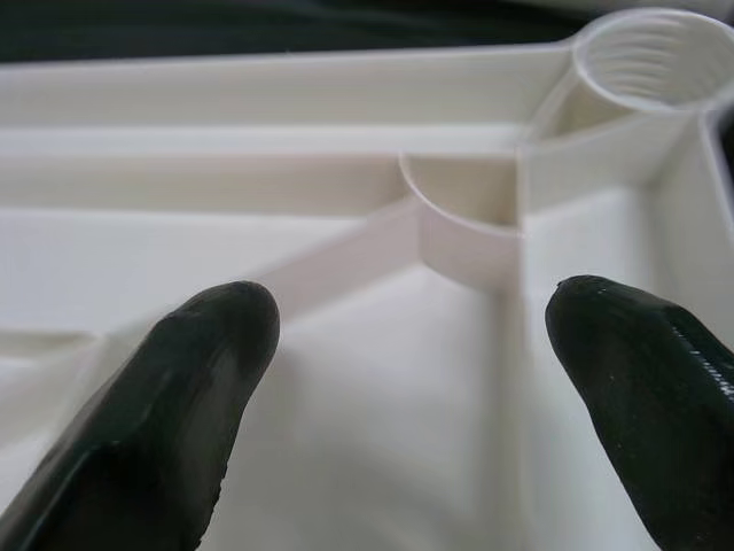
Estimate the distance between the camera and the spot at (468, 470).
approx. 116 millimetres
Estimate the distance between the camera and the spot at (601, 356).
approx. 81 millimetres
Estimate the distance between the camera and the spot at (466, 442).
approx. 120 millimetres
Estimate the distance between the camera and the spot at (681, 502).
approx. 63 millimetres
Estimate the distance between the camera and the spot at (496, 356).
approx. 134 millimetres
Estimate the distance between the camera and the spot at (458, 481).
approx. 115 millimetres
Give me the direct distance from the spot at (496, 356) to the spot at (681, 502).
approx. 71 millimetres
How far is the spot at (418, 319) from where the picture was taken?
approx. 144 millimetres
